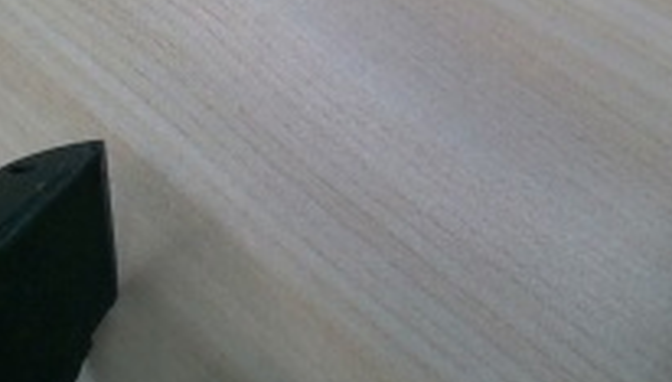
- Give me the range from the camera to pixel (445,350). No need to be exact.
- 10 cm
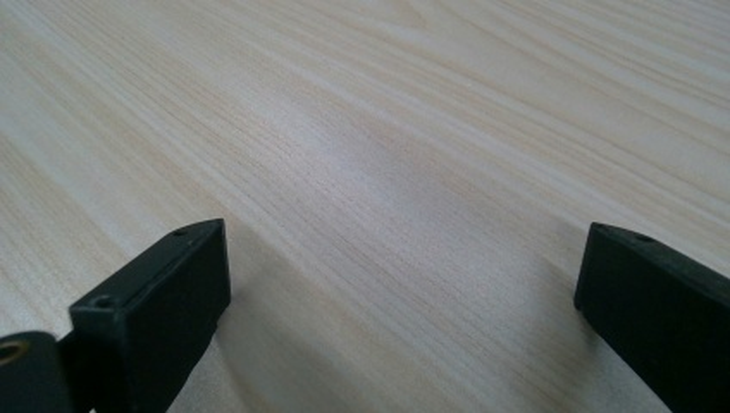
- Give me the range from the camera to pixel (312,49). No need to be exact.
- 14 cm
